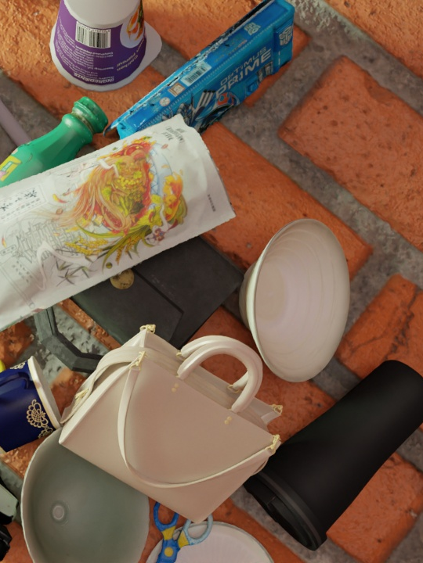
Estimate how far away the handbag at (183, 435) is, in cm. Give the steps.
Opposite edges: (99, 362), (267, 462)
Actual size ~ 19.2 cm
Apparent size = sqrt((267 - 99)**2 + (462 - 362)**2) = 196 px
Focal length ~ 720 px
Depth = focal length * actual size / apparent size = 720 * 19.2 / 196 = 70.5 cm
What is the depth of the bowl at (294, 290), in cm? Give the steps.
Opposite edges: (295, 220), (295, 382)
Actual size ~ 17.8 cm
Apparent size = 382 - 220 = 162 px
Depth = focal length * actual size / apparent size = 720 * 17.8 / 162 = 79.1 cm
